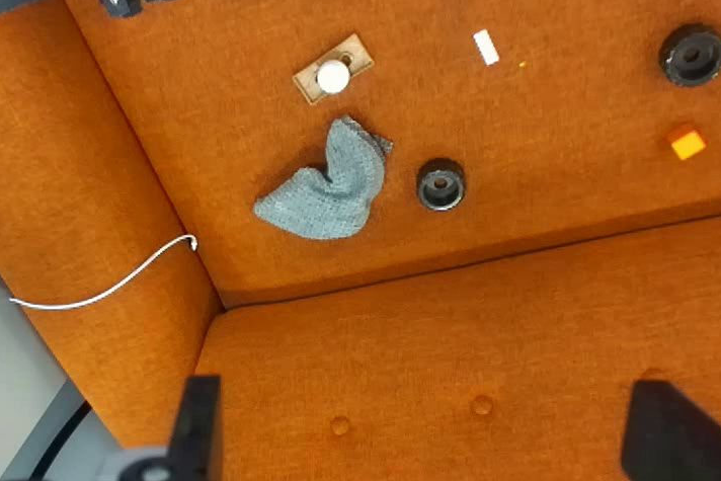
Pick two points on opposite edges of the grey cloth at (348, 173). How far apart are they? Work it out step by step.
Actual size ≈ 16.5 cm
Edge pixels: (292, 233), (381, 139)
Size in the image = √((381 − 292)² + (233 − 139)²) = 129 px
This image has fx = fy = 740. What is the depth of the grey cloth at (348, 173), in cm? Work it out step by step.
Depth = focal length × actual size ÷ size in the image = 740 × 16.5 ÷ 129 = 94.7 cm
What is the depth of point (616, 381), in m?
0.81
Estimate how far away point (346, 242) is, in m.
1.04
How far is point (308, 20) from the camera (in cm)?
87.6
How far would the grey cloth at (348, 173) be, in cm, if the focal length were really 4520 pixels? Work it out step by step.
Depth = focal length × actual size ÷ size in the image = 4520 × 16.5 ÷ 129 = 578.1 cm
